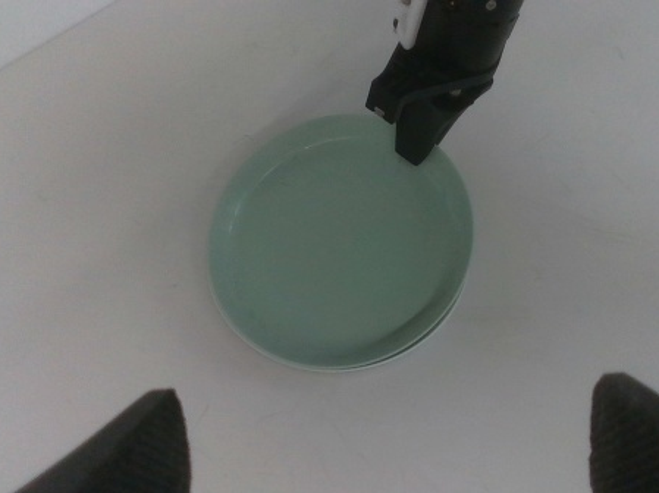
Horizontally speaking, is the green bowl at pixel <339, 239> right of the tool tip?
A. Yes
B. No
B. No
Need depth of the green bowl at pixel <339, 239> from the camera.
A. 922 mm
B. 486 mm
B. 486 mm
